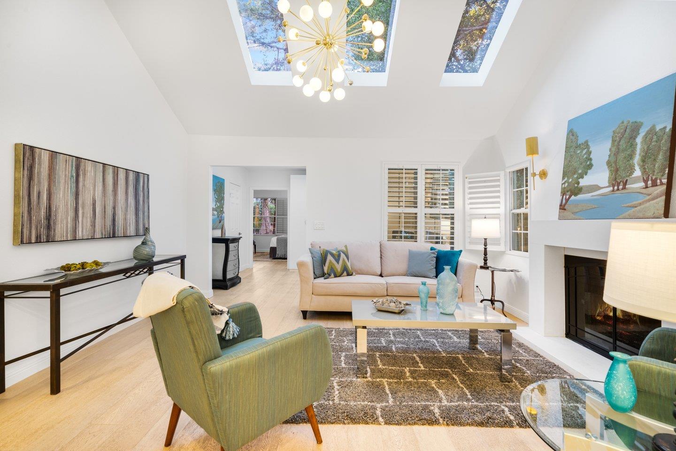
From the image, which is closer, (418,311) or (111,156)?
(418,311)

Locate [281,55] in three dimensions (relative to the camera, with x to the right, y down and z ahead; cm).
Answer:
(-76, -230, 413)

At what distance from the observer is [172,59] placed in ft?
12.5

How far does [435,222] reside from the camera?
5.01 m

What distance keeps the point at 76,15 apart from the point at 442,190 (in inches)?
191

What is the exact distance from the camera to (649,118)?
221 cm

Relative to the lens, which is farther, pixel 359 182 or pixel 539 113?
pixel 359 182

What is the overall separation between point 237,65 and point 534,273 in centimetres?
430

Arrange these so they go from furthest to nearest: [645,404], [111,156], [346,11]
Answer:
1. [111,156]
2. [346,11]
3. [645,404]

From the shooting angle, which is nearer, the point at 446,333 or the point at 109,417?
the point at 109,417

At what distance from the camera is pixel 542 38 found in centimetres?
342

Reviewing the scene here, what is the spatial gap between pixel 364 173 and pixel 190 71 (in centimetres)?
280

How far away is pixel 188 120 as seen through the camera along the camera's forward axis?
4684 millimetres

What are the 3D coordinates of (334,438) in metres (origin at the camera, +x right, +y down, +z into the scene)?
(-0.02, 1.18, 1.70)

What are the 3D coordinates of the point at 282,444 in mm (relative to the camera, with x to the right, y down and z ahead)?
(-302, 1187, 1663)

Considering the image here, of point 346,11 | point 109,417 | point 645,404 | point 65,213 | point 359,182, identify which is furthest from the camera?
point 359,182

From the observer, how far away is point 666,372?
124 cm

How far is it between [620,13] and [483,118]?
2.02 m

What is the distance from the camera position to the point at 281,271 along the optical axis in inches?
287

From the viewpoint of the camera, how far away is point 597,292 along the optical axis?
276 cm

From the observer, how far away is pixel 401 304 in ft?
8.66

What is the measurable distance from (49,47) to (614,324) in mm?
5279

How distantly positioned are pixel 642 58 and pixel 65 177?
4800 millimetres
